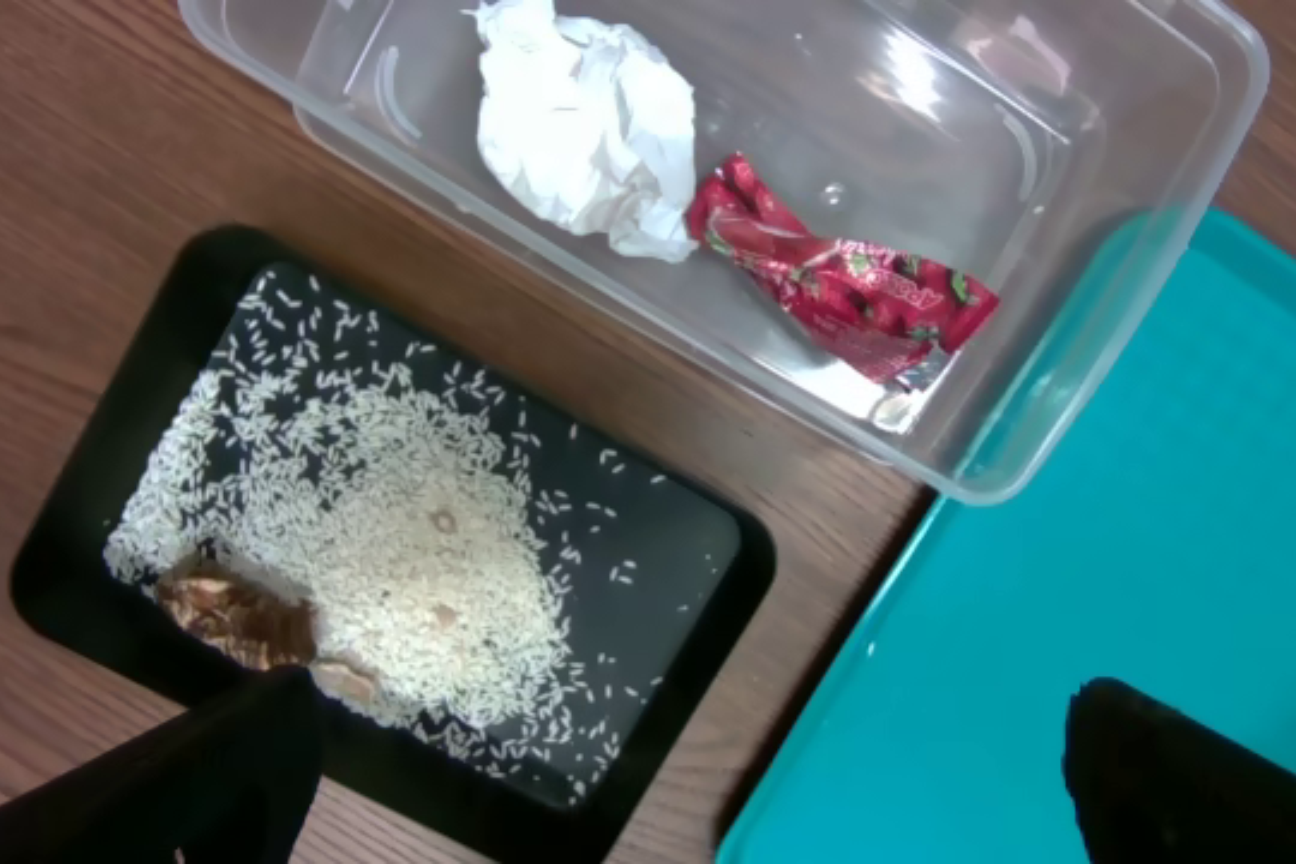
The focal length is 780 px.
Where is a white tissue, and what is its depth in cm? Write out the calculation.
Pixel: (586, 121)
Edges: (479, 133), (693, 127)
Span in the image = √((693 - 479)² + (133 - 127)²) = 214 px
Physical span ≈ 8.4 cm
Depth = focal length × physical span / span in the image = 780 × 8.4 / 214 = 30.6 cm
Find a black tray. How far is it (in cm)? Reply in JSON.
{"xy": [666, 622], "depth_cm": 36.5}
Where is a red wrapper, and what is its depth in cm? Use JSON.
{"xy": [884, 303], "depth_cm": 30.8}
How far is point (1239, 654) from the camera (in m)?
0.385
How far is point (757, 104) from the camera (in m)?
0.344
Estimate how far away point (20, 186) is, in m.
0.330
